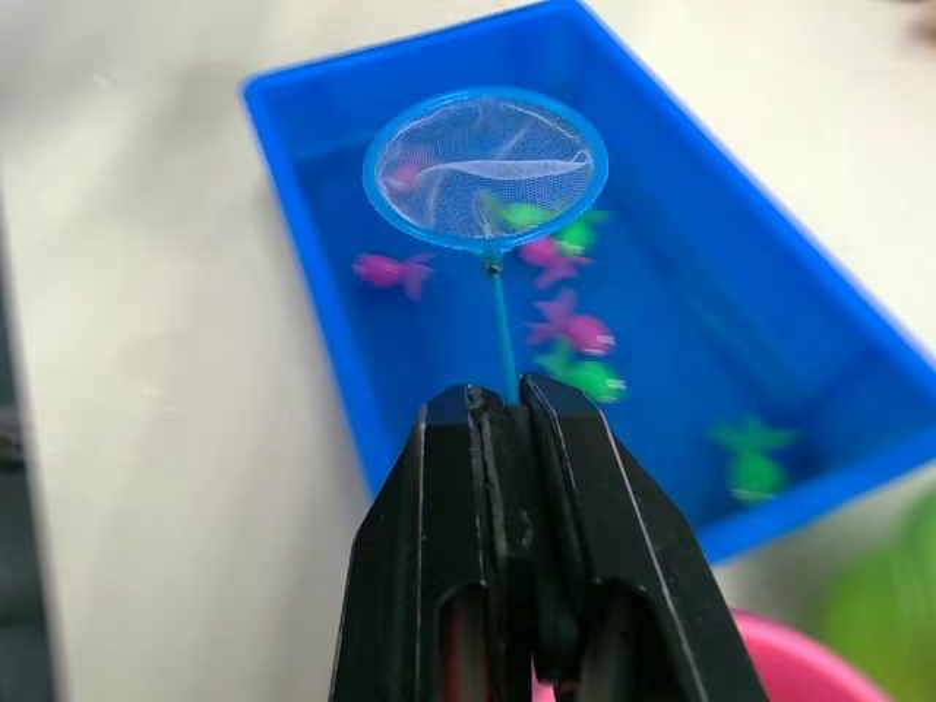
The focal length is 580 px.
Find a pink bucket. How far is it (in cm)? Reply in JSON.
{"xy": [797, 672], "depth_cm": 14.9}
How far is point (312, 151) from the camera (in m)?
0.299
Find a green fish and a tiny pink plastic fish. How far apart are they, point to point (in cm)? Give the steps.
Green fish: pixel (590, 376), depth ≈ 24.4 cm
Tiny pink plastic fish: pixel (382, 271), depth ≈ 27.4 cm
Gap across the image ≈ 10.5 cm
Depth gap = 27.4 - 24.4 = 3.0 cm
Straight-line distance = √(gap across the image² + depth gap²) = √(10.5² + 3.0²) = 10.9 cm
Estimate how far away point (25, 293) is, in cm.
29.9
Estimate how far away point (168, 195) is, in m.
0.333
